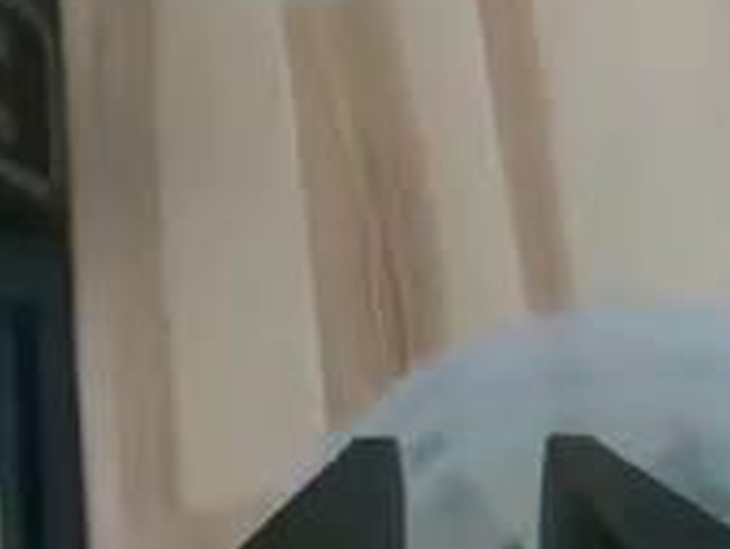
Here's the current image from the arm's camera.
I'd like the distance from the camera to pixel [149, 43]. about 29.5 cm
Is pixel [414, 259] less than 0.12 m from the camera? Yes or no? no
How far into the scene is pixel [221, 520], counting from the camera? about 26.4 cm
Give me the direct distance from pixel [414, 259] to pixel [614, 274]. about 4.3 cm
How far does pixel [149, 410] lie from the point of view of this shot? about 27.5 cm
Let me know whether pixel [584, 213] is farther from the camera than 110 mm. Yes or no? yes
